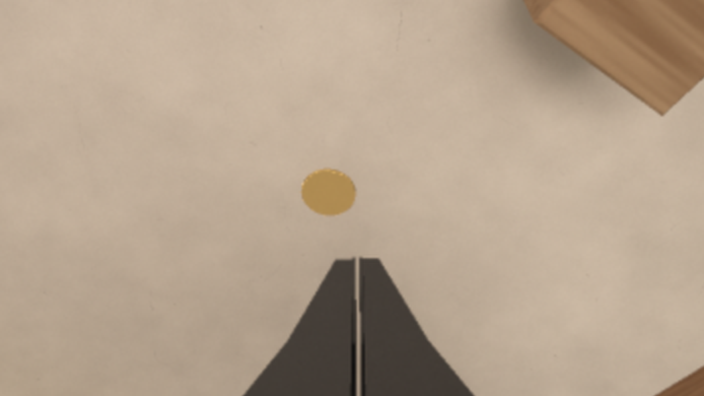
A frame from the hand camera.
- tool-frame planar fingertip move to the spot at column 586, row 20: right by 6.6 centimeters and up by 4.8 centimeters
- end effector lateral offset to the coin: left by 1.2 centimeters
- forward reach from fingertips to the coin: 11.8 centimeters
